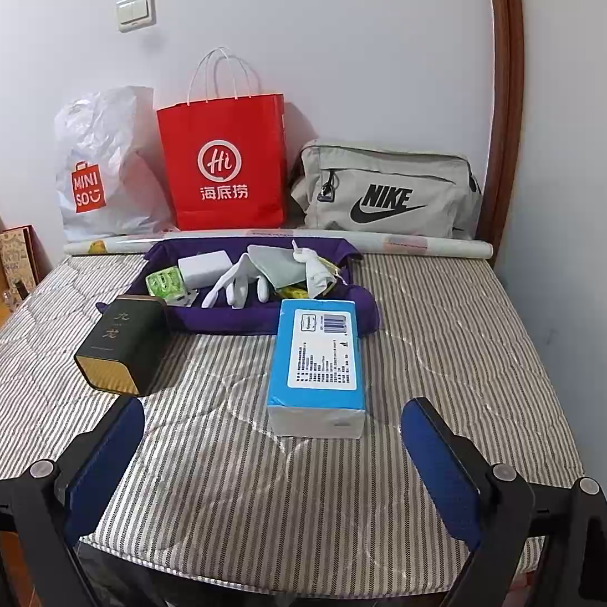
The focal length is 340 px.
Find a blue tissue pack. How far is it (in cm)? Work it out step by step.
Position in the image: (317, 392)
Opposite edges: (271, 367), (361, 369)
Span in the image = sqrt((361 - 271)^2 + (369 - 367)^2) = 90 px
Physical span: about 8.7 cm
Depth = focal length * physical span / span in the image = 340 * 8.7 / 90 = 32.9 cm
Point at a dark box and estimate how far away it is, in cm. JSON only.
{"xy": [120, 357], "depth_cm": 34.1}
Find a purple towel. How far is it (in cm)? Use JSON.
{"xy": [259, 319], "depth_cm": 43.5}
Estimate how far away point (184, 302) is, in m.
0.49
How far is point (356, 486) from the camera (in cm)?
28.0
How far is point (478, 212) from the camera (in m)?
0.71
